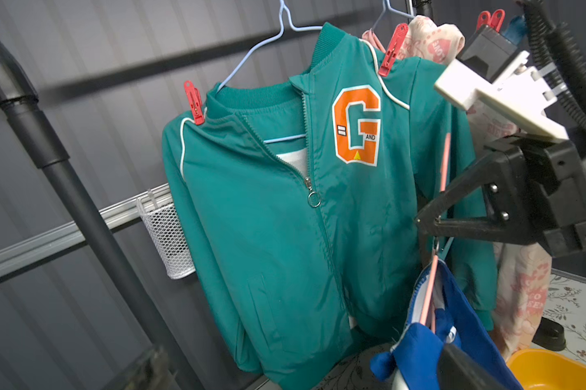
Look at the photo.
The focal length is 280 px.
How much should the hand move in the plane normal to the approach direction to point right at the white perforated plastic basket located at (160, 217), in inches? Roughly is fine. Left by 8 inches, then down by 4 inches.
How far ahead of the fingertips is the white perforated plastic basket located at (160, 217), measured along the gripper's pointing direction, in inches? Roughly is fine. Approx. 11 inches.
